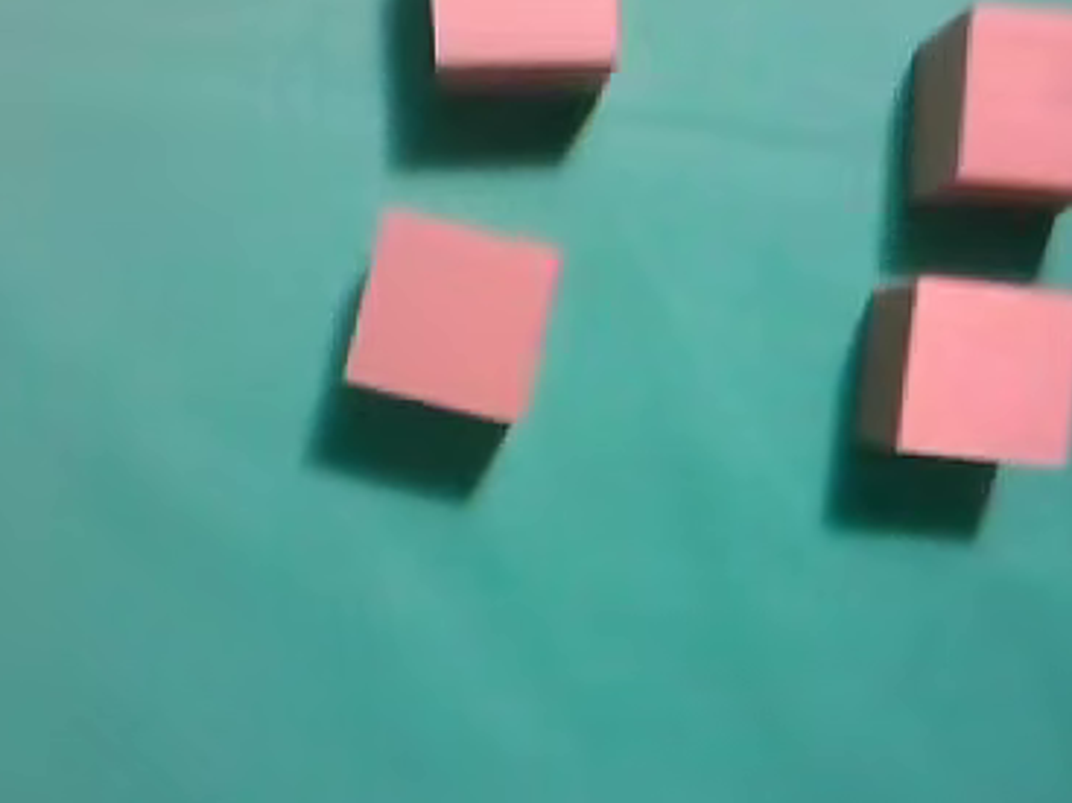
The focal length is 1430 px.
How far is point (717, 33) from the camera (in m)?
0.264
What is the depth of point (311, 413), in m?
0.262
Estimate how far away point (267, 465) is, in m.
0.262
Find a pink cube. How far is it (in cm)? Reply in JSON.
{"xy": [977, 360], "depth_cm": 24.5}
